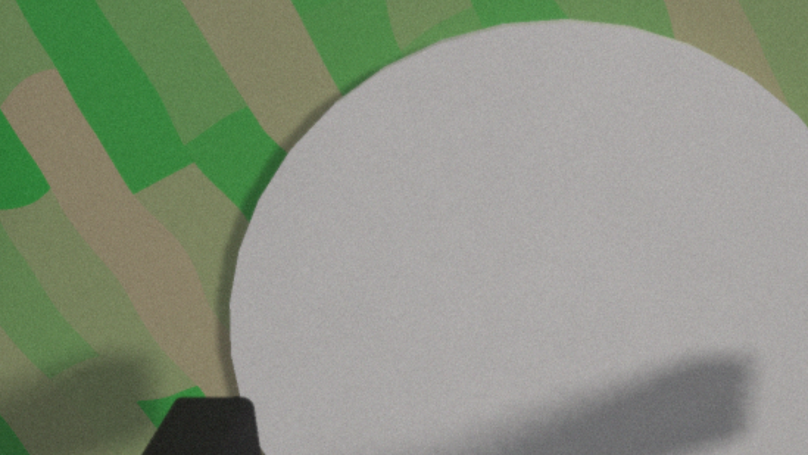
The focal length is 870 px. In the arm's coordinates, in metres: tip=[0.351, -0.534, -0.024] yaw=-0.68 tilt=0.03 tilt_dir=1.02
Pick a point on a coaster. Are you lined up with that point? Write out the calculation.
Coaster: at (554, 314)
Going straight down, the gripper lands at: (563, 351)
Offset right in the image ≈ -0.002 m
Offset up in the image ≈ 0.006 m
Image right, in the arm's axes = (cos(yaw), sin(yaw)) = (cos(-0.68), sin(-0.68)) = (0.778, -0.629)
Image up, in the arm's axes = (-sin(yaw), cos(yaw)) = (0.629, 0.778)
Move = offset right · image right + offset up · image up = -0.002 · (0.778, -0.629) + 0.006 · (0.629, 0.778) = (0.002, 0.006) m
New position = tip + move = (0.351, -0.534) + (0.002, 0.006) = (0.353, -0.528) m
Distance to move = √(0.002² + 0.006²) = 0.006 m
Lined up (within 0.02 m)? 0.006 < 0.02, so yes
